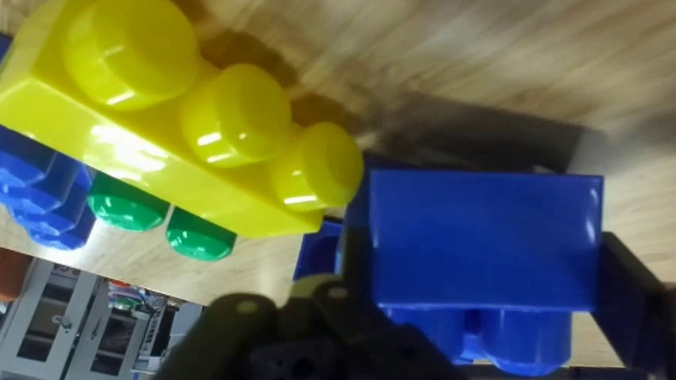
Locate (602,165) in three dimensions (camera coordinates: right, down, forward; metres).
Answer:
(0.083, -0.008, 0.171)

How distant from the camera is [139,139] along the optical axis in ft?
0.510

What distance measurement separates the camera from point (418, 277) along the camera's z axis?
0.149 m

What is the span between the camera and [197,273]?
48.2cm

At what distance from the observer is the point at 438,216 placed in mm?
148

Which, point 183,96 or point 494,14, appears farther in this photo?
point 183,96

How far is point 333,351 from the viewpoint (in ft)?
0.376

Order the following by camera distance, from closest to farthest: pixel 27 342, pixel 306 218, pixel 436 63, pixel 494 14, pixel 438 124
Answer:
pixel 494 14, pixel 436 63, pixel 438 124, pixel 306 218, pixel 27 342

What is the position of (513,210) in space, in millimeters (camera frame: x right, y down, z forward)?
(46, 5, 146)

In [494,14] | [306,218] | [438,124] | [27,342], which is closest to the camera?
[494,14]

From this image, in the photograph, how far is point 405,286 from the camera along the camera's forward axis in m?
0.149

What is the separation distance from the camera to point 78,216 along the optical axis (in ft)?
0.815

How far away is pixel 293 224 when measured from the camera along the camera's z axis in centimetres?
19.7

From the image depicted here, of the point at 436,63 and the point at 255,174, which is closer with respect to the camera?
the point at 436,63

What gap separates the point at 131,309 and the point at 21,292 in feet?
2.486

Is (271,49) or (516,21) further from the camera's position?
(271,49)

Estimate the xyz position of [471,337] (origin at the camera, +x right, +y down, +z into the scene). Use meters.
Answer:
(0.041, 0.045, 0.168)

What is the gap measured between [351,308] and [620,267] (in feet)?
0.234

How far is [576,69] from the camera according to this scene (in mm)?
133

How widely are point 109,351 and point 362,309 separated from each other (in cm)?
476.8

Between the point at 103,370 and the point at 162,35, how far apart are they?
4.750 m

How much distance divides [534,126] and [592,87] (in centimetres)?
2.5

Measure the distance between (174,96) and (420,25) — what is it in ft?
0.211
